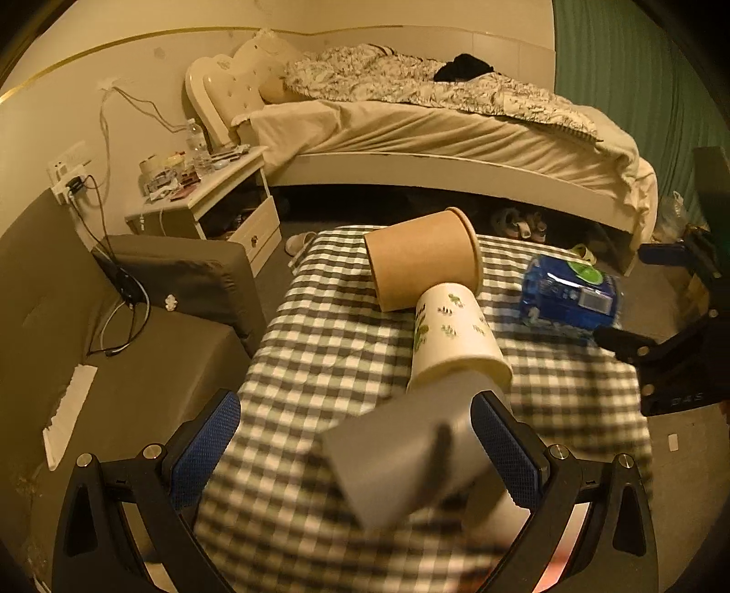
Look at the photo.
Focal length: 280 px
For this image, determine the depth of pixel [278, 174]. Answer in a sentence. The z-distance from the camera to pixel [278, 174] is 43.1 in.
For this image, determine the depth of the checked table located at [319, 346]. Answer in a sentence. The z-distance from the camera to the checked table located at [319, 346] is 9.6 in.
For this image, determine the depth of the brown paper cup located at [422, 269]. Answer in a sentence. The z-distance from the camera to the brown paper cup located at [422, 269] is 8.5 in.
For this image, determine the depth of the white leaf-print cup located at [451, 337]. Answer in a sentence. The z-distance from the camera to the white leaf-print cup located at [451, 337] is 6.5 in.
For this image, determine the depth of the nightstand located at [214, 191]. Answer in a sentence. The z-distance from the camera to the nightstand located at [214, 191] is 29.7 in.
